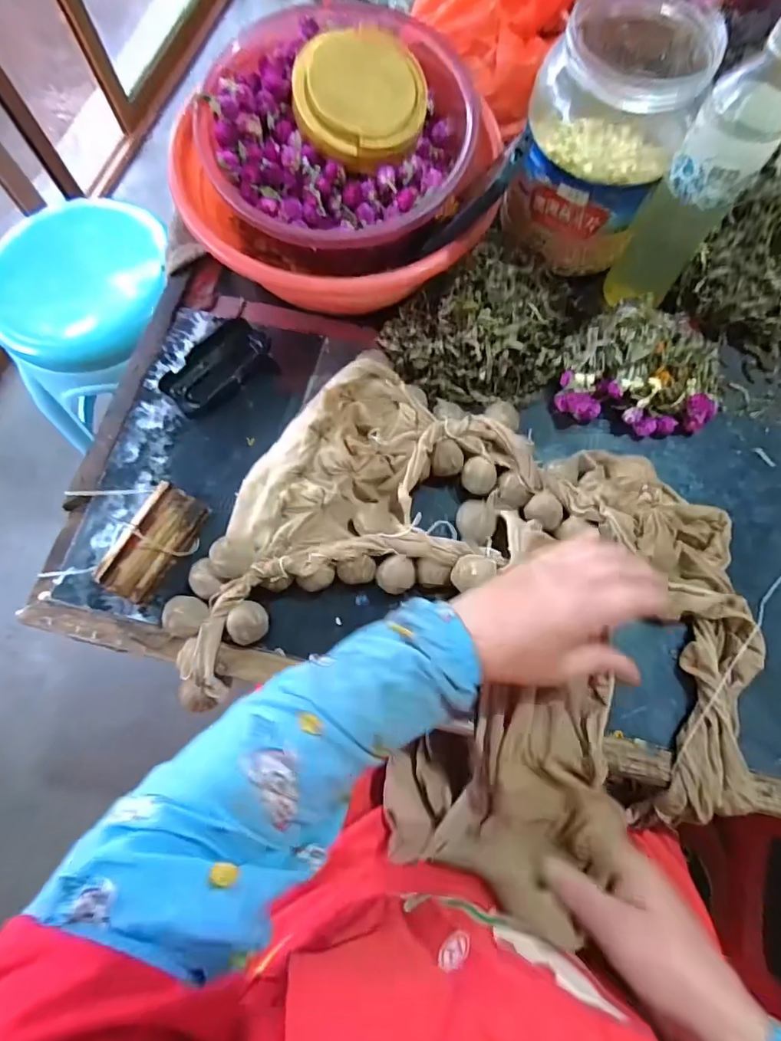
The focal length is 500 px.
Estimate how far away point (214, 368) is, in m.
0.468
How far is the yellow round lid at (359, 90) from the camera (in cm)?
44.9
